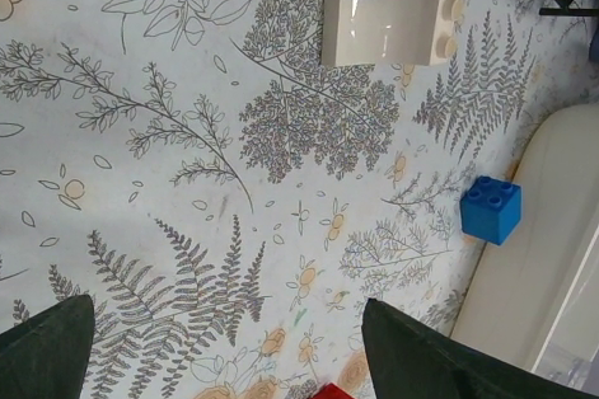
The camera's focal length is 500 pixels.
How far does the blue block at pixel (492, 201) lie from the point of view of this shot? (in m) Somewhere near 0.373 m.
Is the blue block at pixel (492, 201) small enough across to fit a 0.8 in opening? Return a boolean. False
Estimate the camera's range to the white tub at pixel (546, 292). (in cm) Depth: 39.5 cm.
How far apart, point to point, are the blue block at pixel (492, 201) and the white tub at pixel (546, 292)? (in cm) approx 9.3 cm
